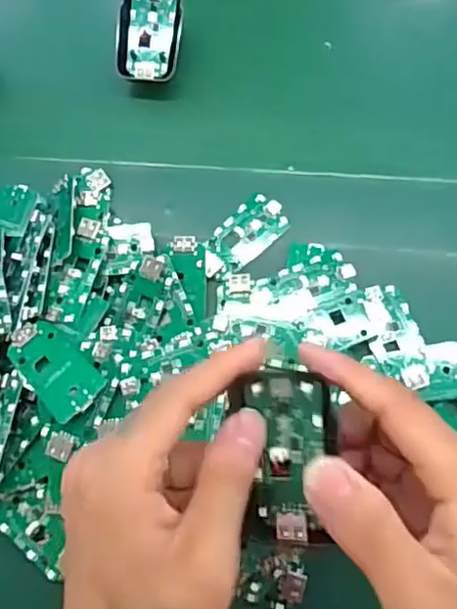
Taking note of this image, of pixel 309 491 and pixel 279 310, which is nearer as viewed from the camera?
pixel 309 491

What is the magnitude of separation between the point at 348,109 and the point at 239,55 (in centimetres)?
13.9

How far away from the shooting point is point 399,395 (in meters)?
0.24

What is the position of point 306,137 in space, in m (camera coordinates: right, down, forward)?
(0.092, -0.198, 0.683)

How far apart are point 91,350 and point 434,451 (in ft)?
0.64

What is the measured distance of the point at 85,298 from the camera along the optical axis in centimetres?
35.7

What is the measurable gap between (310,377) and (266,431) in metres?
0.03

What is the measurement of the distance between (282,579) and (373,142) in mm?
479

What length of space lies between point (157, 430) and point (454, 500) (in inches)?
4.37

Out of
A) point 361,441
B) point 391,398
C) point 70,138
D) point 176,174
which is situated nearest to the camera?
point 391,398

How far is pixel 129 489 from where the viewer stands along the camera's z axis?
21.9 cm

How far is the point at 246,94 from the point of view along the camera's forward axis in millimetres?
660

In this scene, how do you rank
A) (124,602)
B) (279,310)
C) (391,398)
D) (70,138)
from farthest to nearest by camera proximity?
(70,138), (279,310), (391,398), (124,602)

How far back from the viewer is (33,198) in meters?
0.38

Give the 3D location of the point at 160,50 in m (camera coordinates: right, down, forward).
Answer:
(-0.048, -0.179, 0.401)

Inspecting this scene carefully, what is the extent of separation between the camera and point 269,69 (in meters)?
0.65

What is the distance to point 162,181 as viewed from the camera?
39.2cm

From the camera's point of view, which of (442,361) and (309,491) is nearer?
(309,491)

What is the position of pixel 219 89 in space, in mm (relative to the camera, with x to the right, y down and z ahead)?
(-10, -245, 652)

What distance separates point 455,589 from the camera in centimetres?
21.5

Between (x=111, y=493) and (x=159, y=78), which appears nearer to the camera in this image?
(x=111, y=493)

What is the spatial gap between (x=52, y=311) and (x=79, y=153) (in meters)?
0.33

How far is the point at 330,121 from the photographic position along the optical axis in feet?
2.20
